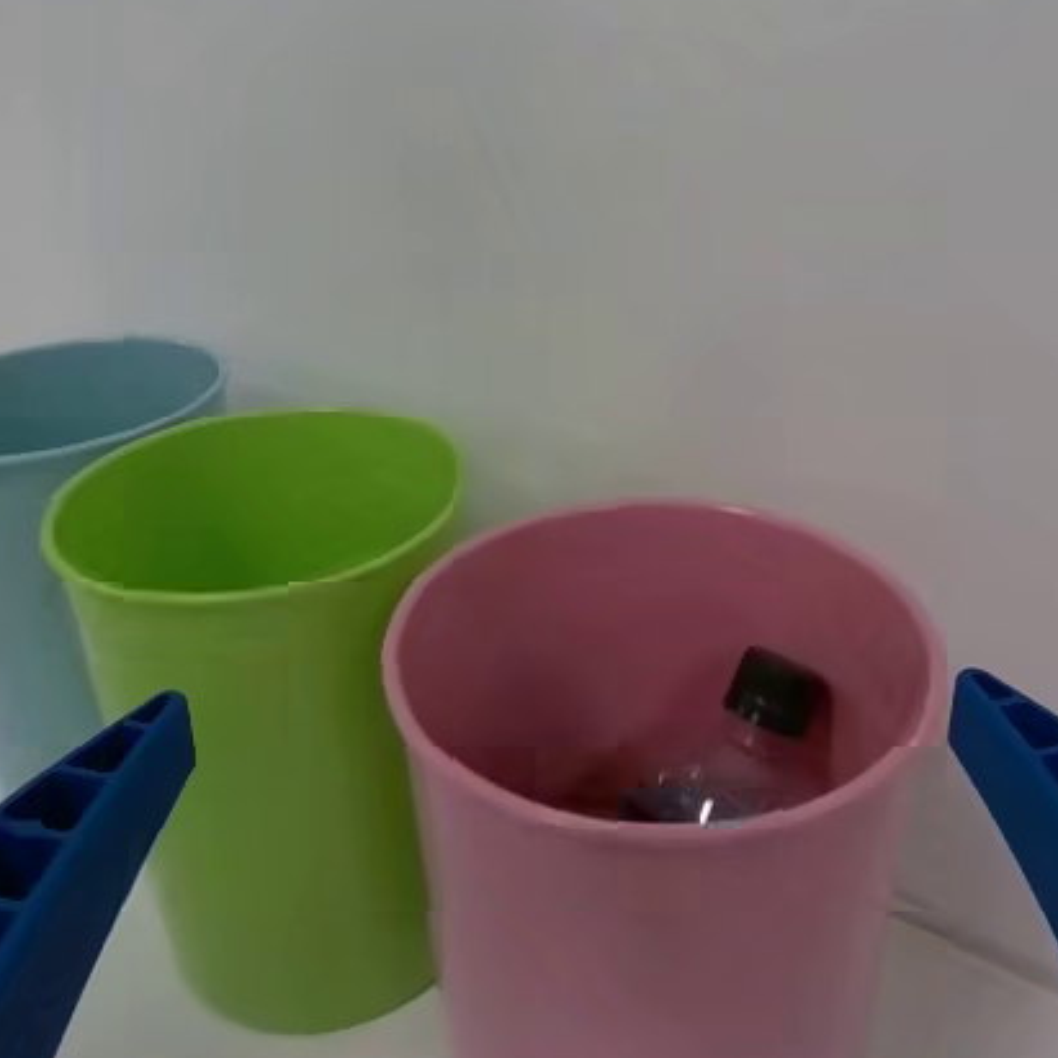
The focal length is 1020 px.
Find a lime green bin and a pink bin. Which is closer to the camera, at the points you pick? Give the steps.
Lime green bin: at (281, 613), depth ≈ 33.0 cm
Pink bin: at (613, 1030), depth ≈ 27.8 cm
Comparison: 27.8 < 33.0
Closer: pink bin
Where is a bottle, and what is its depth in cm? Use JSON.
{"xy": [770, 734], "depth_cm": 36.9}
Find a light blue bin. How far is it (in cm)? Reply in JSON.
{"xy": [21, 660], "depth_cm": 48.2}
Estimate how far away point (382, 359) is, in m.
0.516
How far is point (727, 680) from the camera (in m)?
0.382
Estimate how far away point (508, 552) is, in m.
0.356
